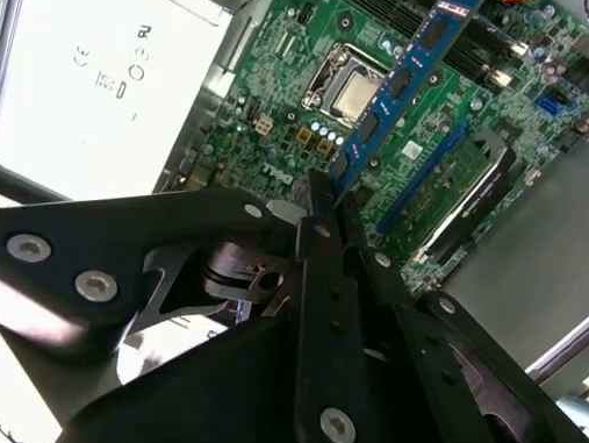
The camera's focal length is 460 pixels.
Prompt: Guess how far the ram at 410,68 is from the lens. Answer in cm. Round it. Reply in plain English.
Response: Around 15 cm.

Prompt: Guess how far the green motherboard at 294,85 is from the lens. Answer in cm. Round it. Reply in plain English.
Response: Around 34 cm.

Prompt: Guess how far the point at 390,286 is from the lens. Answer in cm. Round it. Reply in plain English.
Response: Around 12 cm.

